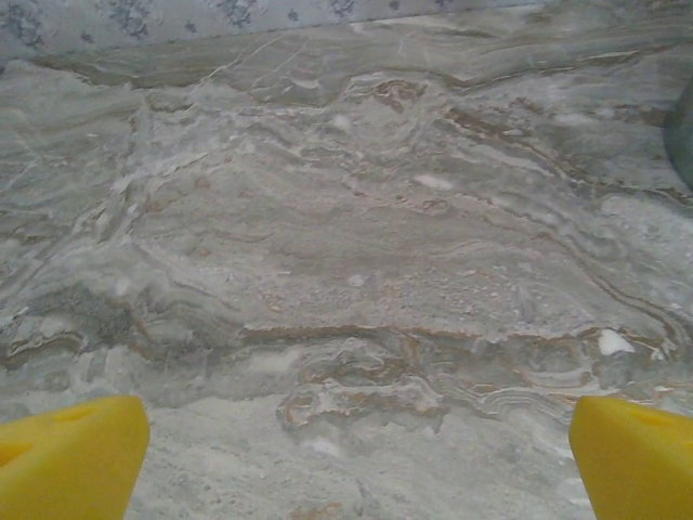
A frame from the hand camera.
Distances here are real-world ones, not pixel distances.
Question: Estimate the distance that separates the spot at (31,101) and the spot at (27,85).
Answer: around 3.1 cm

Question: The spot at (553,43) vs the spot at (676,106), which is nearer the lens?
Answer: the spot at (676,106)

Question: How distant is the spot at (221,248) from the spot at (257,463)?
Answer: around 16.0 cm

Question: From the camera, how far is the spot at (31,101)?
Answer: around 43.9 cm

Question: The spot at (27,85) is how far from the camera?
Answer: around 45.4 cm

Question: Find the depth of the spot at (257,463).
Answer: around 25.3 cm

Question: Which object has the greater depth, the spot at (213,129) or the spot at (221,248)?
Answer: the spot at (213,129)

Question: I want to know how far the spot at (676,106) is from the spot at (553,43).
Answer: around 14.2 cm

